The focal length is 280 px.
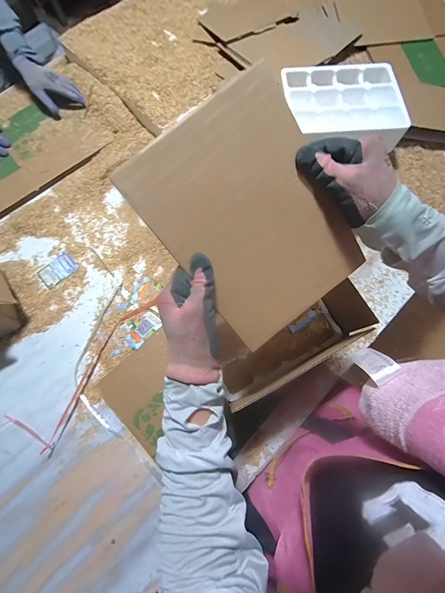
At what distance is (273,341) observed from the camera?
0.50m

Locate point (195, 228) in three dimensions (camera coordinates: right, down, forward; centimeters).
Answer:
(-2.8, -7.0, 28.8)

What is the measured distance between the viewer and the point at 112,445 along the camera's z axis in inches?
22.36

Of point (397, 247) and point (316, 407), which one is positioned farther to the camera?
point (316, 407)

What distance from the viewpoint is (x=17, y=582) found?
0.50m

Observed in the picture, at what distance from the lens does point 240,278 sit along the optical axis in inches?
12.32

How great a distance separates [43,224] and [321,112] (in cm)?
70.2

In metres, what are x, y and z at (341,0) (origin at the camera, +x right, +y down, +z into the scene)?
(0.339, -0.848, 0.791)

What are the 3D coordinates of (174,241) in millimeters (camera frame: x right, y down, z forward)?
(-48, -56, 279)

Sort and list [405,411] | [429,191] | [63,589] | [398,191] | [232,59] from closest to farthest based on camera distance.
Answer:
1. [405,411]
2. [398,191]
3. [63,589]
4. [429,191]
5. [232,59]

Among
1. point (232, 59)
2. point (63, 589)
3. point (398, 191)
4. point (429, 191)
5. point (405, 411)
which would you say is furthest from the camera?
point (232, 59)

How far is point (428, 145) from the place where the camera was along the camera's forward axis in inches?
25.91

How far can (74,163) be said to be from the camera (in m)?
0.74

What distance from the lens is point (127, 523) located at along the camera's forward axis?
0.53m

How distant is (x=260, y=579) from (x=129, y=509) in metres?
0.38

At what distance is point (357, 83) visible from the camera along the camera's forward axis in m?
0.60

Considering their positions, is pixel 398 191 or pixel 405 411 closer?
pixel 405 411

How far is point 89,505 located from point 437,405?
615mm

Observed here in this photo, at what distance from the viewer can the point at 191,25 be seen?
31.75 inches

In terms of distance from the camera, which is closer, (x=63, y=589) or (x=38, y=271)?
(x=63, y=589)

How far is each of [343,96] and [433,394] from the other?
629 millimetres

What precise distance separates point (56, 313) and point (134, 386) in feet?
0.83

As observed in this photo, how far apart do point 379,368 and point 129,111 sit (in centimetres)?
86.0
